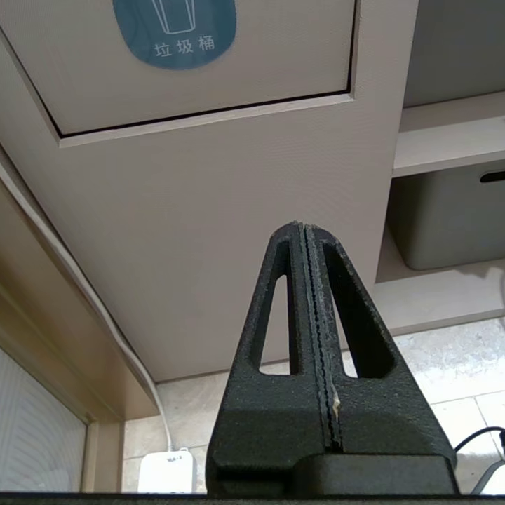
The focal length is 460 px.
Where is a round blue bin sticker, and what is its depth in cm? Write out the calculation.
Pixel: (177, 32)
Edges: (122, 34), (234, 34)
Size in the image = 234 − 122 = 112 px
True size ≈ 9.9 cm
Distance = focal length × true size / size in the image = 460 × 9.9 / 112 = 40.7 cm
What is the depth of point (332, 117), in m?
0.48
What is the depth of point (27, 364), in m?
0.62
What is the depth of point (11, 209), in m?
0.48
